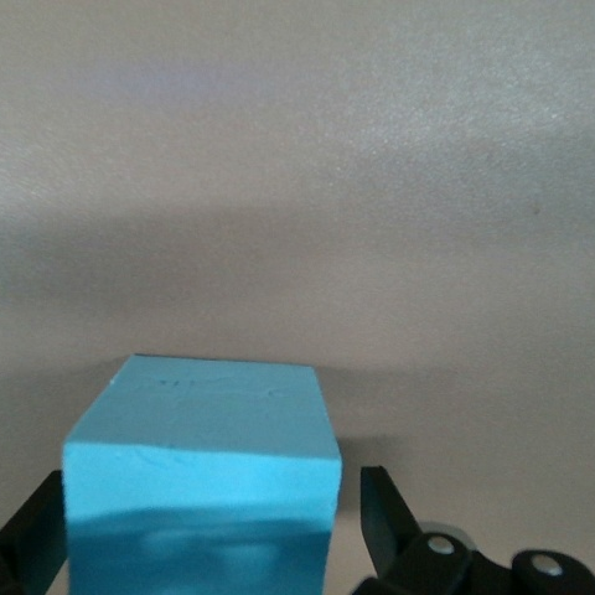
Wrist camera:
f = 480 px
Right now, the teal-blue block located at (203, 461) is 0.064 meters from the gripper tips.
